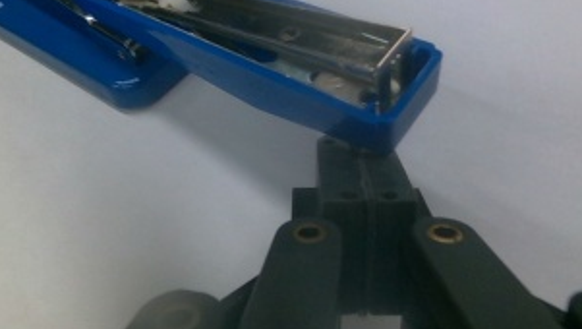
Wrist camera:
Input: What's the range from the camera to the lifted top cover located at (291, 68)?
Output: ~10.0 centimeters.
Input: What's the depth to the spot at pixel (115, 237)?
Output: ~12.0 centimeters.
Input: Of the spot at pixel (207, 119) and the spot at pixel (198, 299), which one is farther from the camera?
Output: The spot at pixel (207, 119).
Input: Which is closer: the spot at pixel (350, 12), the spot at pixel (298, 144)?
Output: The spot at pixel (298, 144).
Input: Depth estimate for the spot at pixel (70, 88), please.
Output: ~14.9 centimeters.
Input: How far off is the lifted top cover located at (291, 68) from the spot at pixel (70, 88)?
Output: ~9.1 centimeters.
Input: Range to the spot at pixel (128, 192)?
Output: ~12.6 centimeters.
Input: Distance of the spot at pixel (128, 192) relative to the spot at pixel (350, 12)?
Output: ~10.3 centimeters.
